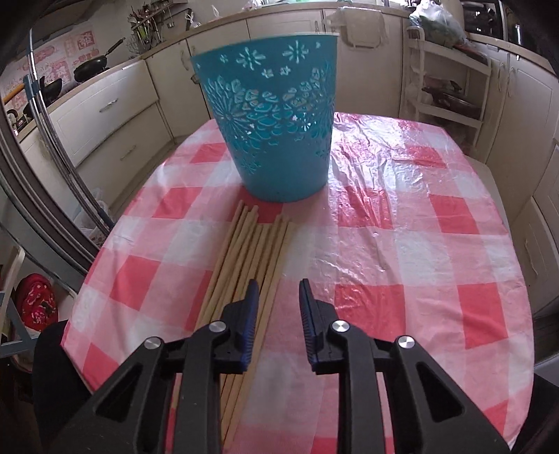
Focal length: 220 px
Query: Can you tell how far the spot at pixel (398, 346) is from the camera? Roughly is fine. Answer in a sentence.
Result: Along the camera's viewing axis, the spot at pixel (398, 346) is 6 centimeters out.
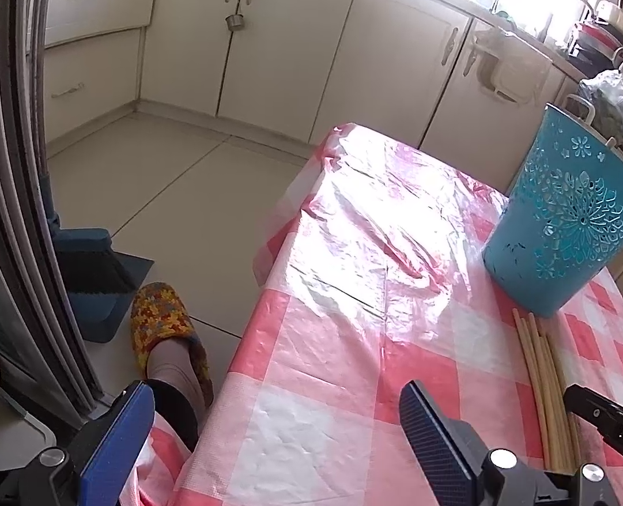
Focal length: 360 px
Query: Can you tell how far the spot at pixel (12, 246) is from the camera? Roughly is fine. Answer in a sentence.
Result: Along the camera's viewing axis, the spot at pixel (12, 246) is 23 centimeters out.
